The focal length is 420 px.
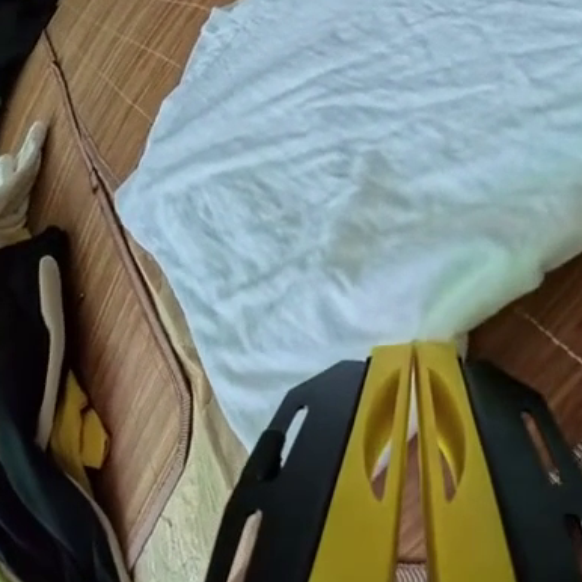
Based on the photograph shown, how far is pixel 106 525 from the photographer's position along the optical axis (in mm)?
483

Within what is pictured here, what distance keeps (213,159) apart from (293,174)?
0.379ft

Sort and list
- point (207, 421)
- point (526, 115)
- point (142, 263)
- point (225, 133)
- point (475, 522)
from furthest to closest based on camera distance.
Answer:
point (142, 263) → point (225, 133) → point (207, 421) → point (526, 115) → point (475, 522)

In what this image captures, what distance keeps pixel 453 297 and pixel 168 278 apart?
31.2cm

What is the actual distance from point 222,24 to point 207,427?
436 millimetres

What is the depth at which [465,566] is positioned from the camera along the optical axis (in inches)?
2.20

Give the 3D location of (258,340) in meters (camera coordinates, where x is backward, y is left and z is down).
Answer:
(-0.303, 0.023, 0.034)

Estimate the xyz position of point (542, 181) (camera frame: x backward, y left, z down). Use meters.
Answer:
(-0.191, -0.125, -0.061)

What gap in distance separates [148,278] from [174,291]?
7.4cm

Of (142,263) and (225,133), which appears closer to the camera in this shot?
(225,133)

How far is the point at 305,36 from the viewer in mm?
375

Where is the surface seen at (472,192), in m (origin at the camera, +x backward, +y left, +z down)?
(-0.220, -0.098, -0.058)

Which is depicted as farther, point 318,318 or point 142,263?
point 142,263

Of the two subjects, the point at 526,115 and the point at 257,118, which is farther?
the point at 257,118

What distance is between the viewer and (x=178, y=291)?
42.1cm

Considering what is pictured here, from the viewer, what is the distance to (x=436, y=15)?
28.3cm

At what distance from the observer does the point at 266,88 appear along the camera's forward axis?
1.284ft

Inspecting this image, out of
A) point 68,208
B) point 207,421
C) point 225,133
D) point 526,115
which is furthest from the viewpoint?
point 68,208

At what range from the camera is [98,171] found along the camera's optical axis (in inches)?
24.85

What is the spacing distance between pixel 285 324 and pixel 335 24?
0.900 ft

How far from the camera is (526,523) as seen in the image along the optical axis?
0.059 metres

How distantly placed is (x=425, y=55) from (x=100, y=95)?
0.634 m

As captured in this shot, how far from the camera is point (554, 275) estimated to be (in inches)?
7.37
